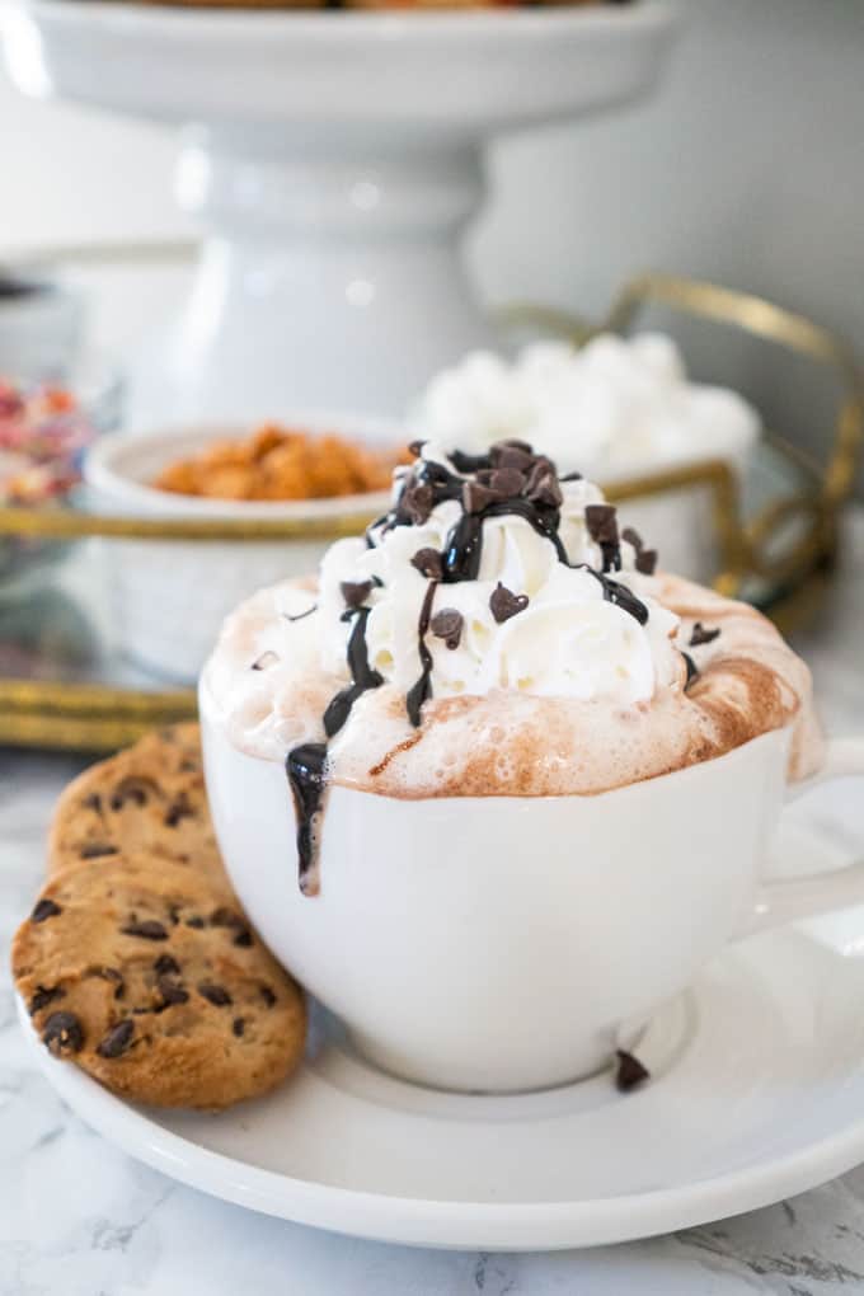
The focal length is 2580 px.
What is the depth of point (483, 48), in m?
0.707
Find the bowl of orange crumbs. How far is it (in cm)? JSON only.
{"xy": [231, 492], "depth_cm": 65.1}
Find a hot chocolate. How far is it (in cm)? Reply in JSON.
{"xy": [494, 653], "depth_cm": 46.2}
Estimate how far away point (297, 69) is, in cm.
70.8
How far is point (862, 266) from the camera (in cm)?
81.0
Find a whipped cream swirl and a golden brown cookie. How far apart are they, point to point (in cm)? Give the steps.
Whipped cream swirl: at (465, 611), depth ≈ 46.9 cm
Golden brown cookie: at (156, 985), depth ≈ 47.3 cm
Gap across the image ≈ 8.9 cm
Depth gap = 47.3 - 46.9 = 0.4 cm
Distance = √(gap across the image² + depth gap²) = √(8.9² + 0.4²) = 8.9 cm
